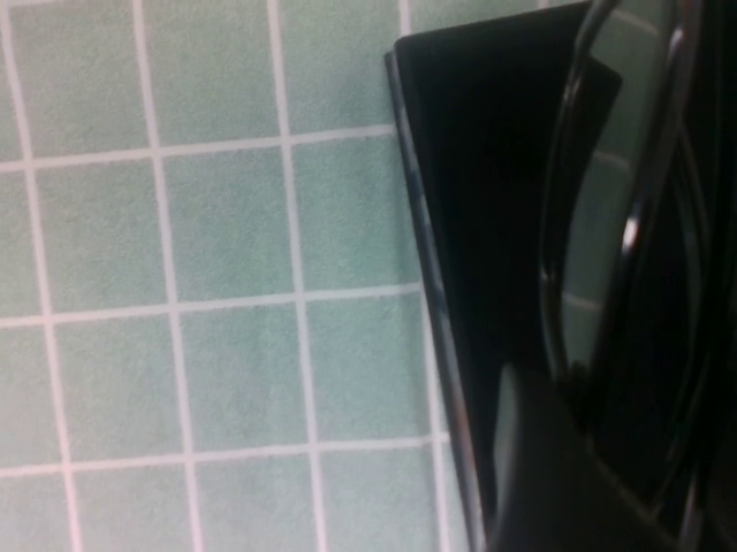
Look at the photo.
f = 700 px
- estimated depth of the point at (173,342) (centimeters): 22
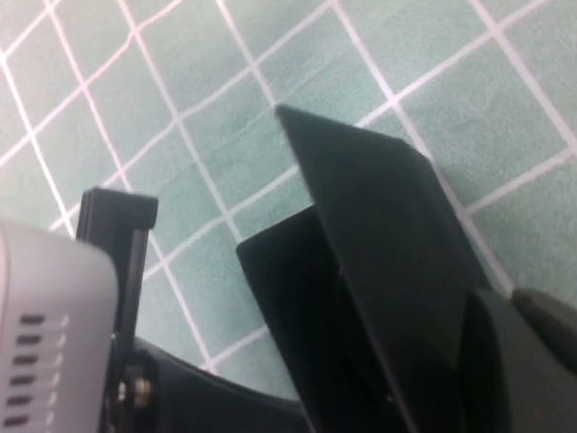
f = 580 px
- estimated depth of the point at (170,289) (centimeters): 25
